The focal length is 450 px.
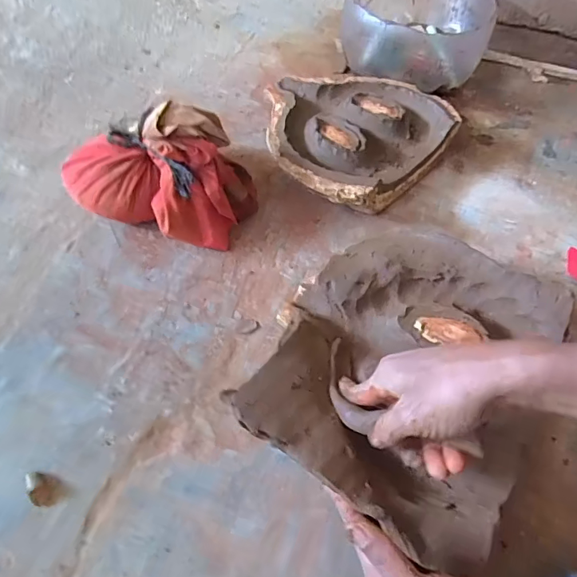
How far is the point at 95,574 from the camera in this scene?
382mm

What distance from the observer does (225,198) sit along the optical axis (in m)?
0.558

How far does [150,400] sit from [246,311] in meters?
0.146

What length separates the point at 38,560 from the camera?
386 mm

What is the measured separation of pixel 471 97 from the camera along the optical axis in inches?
30.24

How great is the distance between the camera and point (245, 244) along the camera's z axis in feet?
1.923

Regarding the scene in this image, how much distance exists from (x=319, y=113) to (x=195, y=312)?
0.354 m

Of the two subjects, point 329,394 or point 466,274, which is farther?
point 466,274

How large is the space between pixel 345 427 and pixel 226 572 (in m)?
0.162

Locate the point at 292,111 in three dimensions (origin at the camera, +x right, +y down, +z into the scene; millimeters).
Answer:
(6, -255, 648)

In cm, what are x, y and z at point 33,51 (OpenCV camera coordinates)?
(-44.9, -41.8, 78.9)

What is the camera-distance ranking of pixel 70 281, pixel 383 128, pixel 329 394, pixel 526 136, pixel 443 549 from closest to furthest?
pixel 443 549 → pixel 329 394 → pixel 70 281 → pixel 383 128 → pixel 526 136

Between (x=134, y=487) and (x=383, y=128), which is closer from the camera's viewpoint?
(x=134, y=487)

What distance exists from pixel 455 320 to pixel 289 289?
19.6 centimetres

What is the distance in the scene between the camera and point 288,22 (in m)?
0.890

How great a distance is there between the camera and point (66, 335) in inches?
19.55

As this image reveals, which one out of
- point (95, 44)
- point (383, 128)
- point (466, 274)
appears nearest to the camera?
point (466, 274)

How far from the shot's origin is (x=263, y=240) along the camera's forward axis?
0.590m

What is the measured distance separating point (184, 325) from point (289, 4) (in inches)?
30.56

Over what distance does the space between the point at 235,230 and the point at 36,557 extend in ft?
1.312

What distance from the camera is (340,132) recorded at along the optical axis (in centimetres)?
61.8

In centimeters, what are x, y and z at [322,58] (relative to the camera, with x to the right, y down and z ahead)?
(6.2, -42.2, 82.1)

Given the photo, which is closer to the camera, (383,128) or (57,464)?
(57,464)
